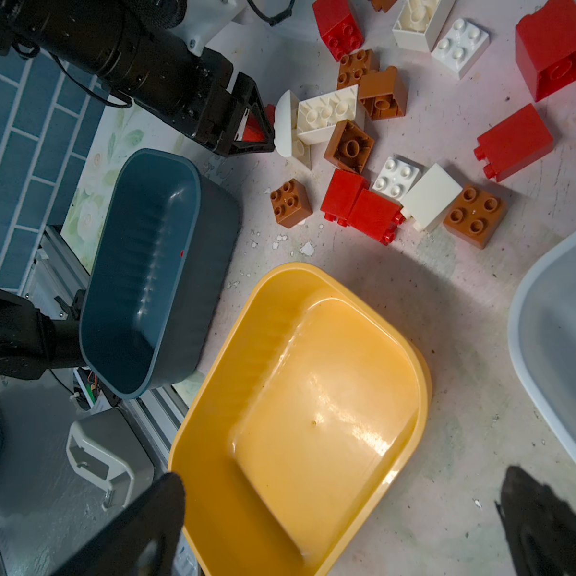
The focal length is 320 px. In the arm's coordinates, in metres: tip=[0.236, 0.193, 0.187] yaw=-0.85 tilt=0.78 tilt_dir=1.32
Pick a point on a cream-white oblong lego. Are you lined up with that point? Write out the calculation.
Cream-white oblong lego: pixel (461, 46)
Spot straight below the gripper: (424, 418)
Offset right in the picture ≈ 0.031 m
Offset up in the picture ≈ 0.261 m
Picture right, in the arm's axes = (cos(yaw), sin(yaw)) = (cos(-0.85), sin(-0.85)) = (0.660, -0.751)
Picture up, in the arm's axes = (-sin(yaw), cos(yaw)) = (0.751, 0.660)
Move = offset right × picture right + offset up × picture up = 0.031 × (0.660, -0.751) + 0.261 × (0.751, 0.660) = (0.216, 0.149) m
New position = tip + move = (0.236, 0.193) + (0.216, 0.149) = (0.452, 0.342) m
Distance to move = √(0.216² + 0.149²) = 0.262 m
Lined up (within 0.02 m)? 0.262 ≥ 0.02, so no
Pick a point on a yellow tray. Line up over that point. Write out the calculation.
Yellow tray: pixel (298, 438)
Spot straight below the gripper: (424, 418)
Offset right in the picture ≈ -0.134 m
Offset up in the picture ≈ -0.038 m
Picture right, in the arm's axes = (cos(yaw), sin(yaw)) = (cos(-0.85), sin(-0.85)) = (0.660, -0.751)
Picture up, in the arm's axes = (-sin(yaw), cos(yaw)) = (0.751, 0.660)
Move = offset right × picture right + offset up × picture up = -0.134 × (0.660, -0.751) + (-0.038) × (0.751, 0.660) = (-0.117, 0.076) m
New position = tip + move = (0.236, 0.193) + (-0.117, 0.076) = (0.119, 0.269) m
Distance to move = √((-0.117)² + 0.076²) = 0.140 m
Lined up before moving (within 0.02 m)? 0.140 ≥ 0.02, so no
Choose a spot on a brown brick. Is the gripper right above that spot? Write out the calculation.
Brown brick: pixel (477, 210)
Spot straight below the gripper: (424, 418)
Offset right in the picture ≈ 0.034 m
Offset up in the picture ≈ 0.128 m
Picture right, in the arm's axes = (cos(yaw), sin(yaw)) = (cos(-0.85), sin(-0.85)) = (0.660, -0.751)
Picture up, in the arm's axes = (-sin(yaw), cos(yaw)) = (0.751, 0.660)
Move = offset right × picture right + offset up × picture up = 0.034 × (0.660, -0.751) + 0.128 × (0.751, 0.660) = (0.119, 0.059) m
New position = tip + move = (0.236, 0.193) + (0.119, 0.059) = (0.355, 0.252) m
Distance to move = √(0.119² + 0.059²) = 0.133 m
Lined up (within 0.02 m)? 0.133 ≥ 0.02, so no
